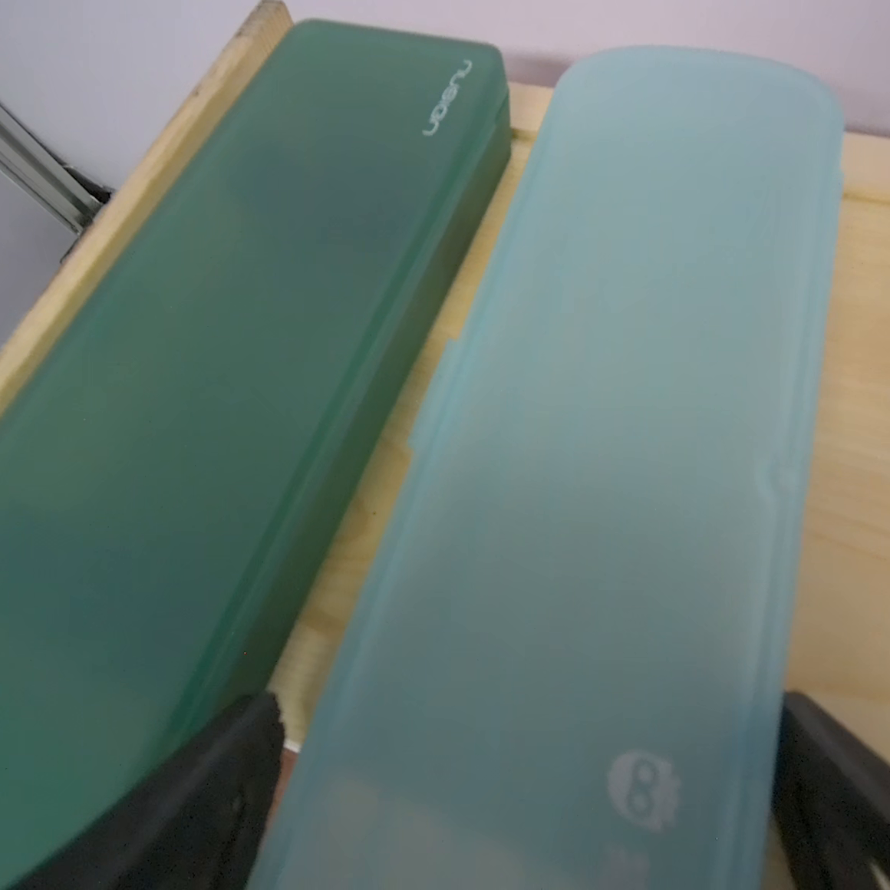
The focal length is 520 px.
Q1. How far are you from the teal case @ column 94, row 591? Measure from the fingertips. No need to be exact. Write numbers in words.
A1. Eight centimetres

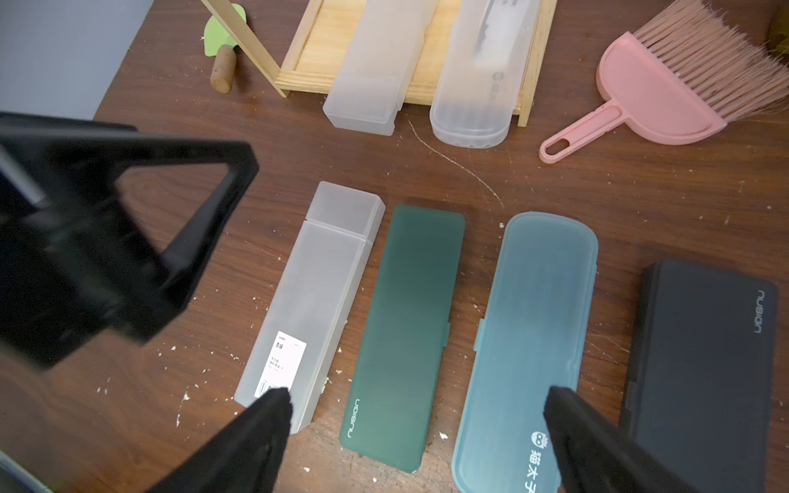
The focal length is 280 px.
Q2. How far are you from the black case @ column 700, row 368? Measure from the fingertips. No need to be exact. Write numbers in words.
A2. Twenty-two centimetres

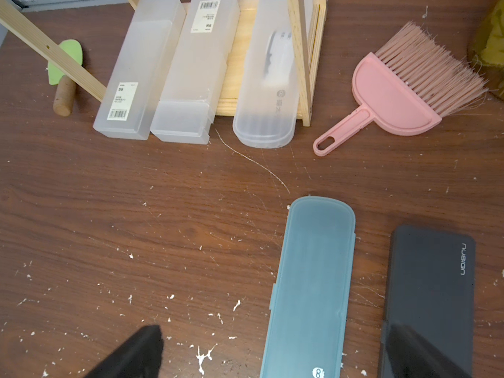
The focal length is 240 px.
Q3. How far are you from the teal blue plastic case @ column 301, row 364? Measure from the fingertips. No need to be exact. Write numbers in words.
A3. Eighteen centimetres

